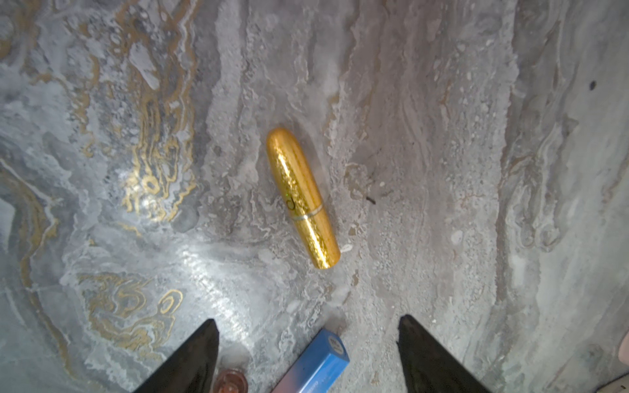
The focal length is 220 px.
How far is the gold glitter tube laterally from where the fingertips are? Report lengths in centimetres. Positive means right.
-0.5
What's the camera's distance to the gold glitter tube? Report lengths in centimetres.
10.3
